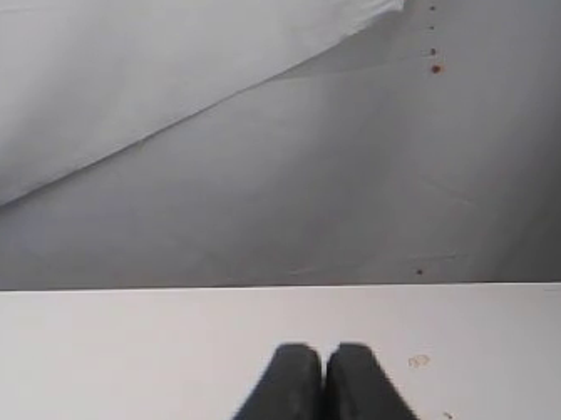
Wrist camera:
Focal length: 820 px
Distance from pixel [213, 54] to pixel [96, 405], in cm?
30.1 centimeters
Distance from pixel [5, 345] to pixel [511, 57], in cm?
45.6 centimeters
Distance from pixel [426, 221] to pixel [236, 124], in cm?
18.9 centimeters
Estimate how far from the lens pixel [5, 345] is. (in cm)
61.5 centimeters
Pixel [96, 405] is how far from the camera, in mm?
535 millimeters
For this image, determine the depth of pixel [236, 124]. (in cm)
70.6 centimeters
